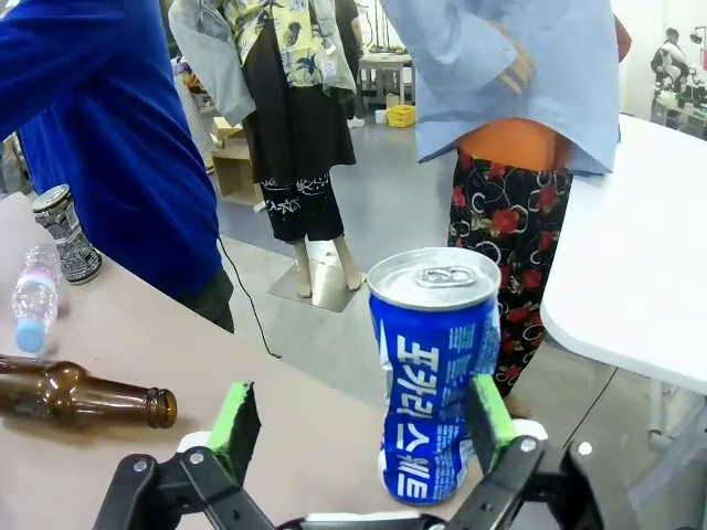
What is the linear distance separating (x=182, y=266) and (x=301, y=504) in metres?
0.563

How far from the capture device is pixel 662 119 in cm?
312.3

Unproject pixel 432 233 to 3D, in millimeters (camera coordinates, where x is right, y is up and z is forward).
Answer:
(439, 227, 2185)

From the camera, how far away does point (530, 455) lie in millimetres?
87

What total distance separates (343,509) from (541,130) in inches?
22.78

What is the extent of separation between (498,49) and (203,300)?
0.668 metres

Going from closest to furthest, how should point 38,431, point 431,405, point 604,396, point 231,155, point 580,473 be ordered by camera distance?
point 580,473 → point 431,405 → point 38,431 → point 604,396 → point 231,155

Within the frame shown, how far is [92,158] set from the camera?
1.682 feet

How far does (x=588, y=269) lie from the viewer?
1.152 ft

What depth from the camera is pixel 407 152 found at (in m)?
3.389

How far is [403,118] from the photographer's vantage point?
414.1 centimetres

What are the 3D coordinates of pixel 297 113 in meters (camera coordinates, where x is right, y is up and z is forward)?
(-0.203, 0.583, 1.353)

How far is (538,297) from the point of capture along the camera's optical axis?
0.747 metres

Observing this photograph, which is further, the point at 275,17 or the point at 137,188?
the point at 275,17

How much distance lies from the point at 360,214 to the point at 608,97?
6.661ft

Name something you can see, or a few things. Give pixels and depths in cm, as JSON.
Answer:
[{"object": "crushed dark can", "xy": [62, 235], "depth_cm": 36.1}]

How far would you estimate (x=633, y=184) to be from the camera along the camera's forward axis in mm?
530

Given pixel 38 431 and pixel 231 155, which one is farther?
pixel 231 155
